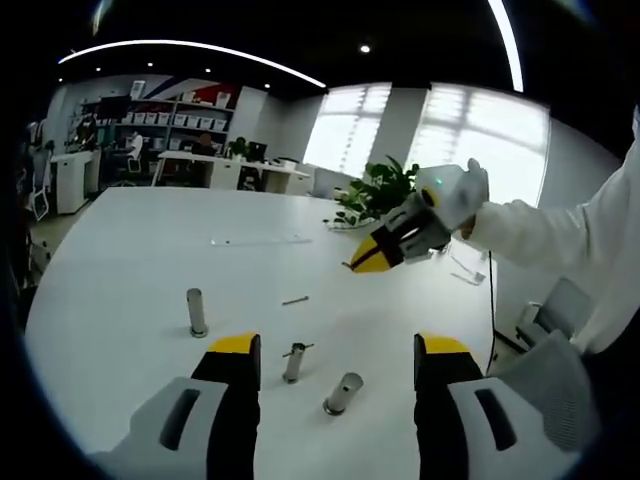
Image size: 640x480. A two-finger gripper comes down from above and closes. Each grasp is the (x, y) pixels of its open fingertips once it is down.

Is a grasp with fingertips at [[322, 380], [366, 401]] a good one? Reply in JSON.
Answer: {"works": true}

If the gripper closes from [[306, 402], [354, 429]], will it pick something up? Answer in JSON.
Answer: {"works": false, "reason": "misses"}

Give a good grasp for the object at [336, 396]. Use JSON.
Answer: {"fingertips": [[325, 384], [360, 404]]}

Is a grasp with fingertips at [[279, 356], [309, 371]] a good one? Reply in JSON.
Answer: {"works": true}

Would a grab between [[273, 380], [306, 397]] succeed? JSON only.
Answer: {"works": false, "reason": "misses"}

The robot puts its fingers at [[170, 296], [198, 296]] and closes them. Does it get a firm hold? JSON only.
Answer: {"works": false, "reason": "misses"}

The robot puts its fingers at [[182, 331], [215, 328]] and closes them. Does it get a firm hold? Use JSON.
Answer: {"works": false, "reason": "misses"}

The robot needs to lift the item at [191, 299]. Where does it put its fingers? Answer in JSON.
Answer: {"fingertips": [[180, 312], [211, 311]]}

